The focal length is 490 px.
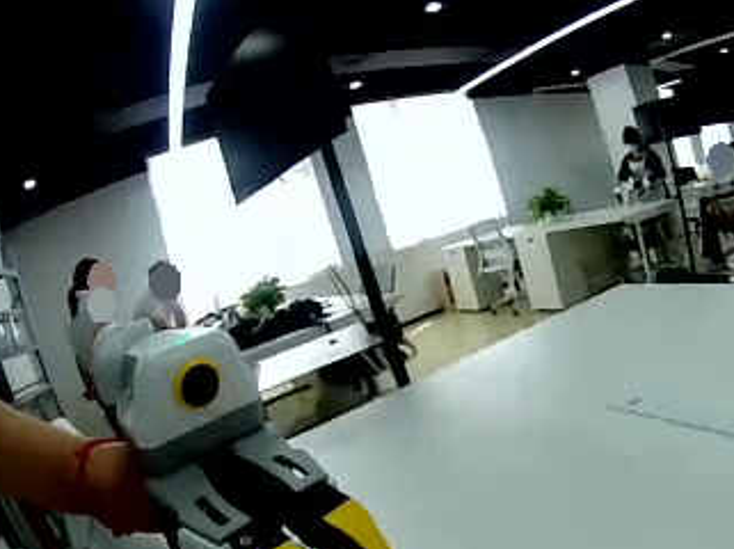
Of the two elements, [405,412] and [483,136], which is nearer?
[405,412]

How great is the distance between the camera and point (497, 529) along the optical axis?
41.7 cm

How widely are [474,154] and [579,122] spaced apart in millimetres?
1896

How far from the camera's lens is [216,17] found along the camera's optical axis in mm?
3096

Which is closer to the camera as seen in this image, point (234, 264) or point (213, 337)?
point (213, 337)

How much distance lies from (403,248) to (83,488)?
527.4cm

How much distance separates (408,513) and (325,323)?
1.91m

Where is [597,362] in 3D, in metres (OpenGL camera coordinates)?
(0.395, -0.143, -0.755)

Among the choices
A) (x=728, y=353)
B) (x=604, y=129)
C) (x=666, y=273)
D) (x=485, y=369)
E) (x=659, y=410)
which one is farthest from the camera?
(x=604, y=129)

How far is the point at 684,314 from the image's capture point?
82.8 centimetres

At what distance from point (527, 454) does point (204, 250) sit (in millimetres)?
4539

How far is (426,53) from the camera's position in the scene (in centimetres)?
477.5

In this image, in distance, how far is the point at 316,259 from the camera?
16.520 feet

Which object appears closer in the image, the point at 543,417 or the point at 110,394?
the point at 110,394

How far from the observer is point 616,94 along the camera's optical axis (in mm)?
5426

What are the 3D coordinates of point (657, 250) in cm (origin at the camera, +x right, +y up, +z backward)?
(276.6, 31.6, -408.0)

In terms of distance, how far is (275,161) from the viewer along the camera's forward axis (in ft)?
3.71

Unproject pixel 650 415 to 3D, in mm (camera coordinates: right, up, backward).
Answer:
(358, -169, -520)

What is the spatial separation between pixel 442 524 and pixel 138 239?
4.70m

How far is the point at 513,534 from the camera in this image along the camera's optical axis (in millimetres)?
402

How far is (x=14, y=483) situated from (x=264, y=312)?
3053mm

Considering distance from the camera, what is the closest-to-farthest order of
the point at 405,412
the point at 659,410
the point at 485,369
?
the point at 659,410 → the point at 405,412 → the point at 485,369

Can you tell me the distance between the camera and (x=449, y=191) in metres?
5.69
